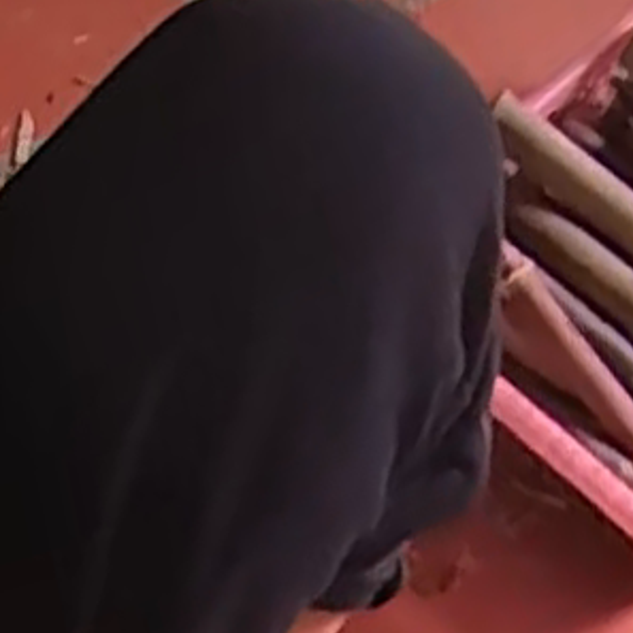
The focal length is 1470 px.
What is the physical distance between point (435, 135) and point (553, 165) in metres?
0.396

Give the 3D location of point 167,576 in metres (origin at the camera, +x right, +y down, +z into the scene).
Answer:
(-0.037, 0.064, 0.369)

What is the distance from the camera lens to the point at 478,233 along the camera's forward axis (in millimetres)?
370

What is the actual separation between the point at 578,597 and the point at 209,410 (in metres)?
0.417

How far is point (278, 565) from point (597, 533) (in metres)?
0.393

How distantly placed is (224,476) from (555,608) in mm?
401

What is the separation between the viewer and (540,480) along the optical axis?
2.433 ft

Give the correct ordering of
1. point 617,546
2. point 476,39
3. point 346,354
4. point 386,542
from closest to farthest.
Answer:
point 346,354
point 386,542
point 617,546
point 476,39

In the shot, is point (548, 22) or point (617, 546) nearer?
point (617, 546)

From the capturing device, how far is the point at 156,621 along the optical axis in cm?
37.2

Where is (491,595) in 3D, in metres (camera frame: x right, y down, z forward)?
(0.084, 0.134, 0.729)

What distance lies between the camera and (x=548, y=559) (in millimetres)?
737

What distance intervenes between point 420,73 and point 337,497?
106 millimetres

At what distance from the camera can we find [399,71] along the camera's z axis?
1.152ft

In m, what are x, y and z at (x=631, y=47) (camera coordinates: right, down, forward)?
(0.168, -0.144, 0.787)

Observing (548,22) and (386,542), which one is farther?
(548,22)

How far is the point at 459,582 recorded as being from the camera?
72.8 centimetres

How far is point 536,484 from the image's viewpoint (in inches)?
29.24

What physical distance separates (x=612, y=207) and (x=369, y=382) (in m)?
0.412

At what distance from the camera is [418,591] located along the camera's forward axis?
0.723 meters

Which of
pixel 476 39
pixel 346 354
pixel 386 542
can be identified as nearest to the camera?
pixel 346 354

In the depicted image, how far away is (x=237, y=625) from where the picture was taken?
0.374m

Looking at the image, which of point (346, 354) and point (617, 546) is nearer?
point (346, 354)
